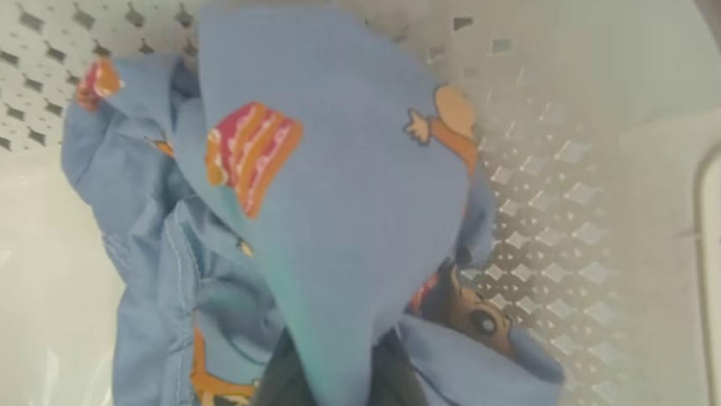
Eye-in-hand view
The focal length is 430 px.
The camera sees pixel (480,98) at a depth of 11 centimetres.
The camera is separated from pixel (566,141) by 10 centimetres.
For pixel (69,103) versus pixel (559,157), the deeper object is pixel (69,103).
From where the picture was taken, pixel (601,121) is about 10 centimetres away.
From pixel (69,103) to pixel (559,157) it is 15 centimetres.
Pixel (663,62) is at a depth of 8 centimetres.
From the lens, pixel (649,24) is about 8 centimetres away.
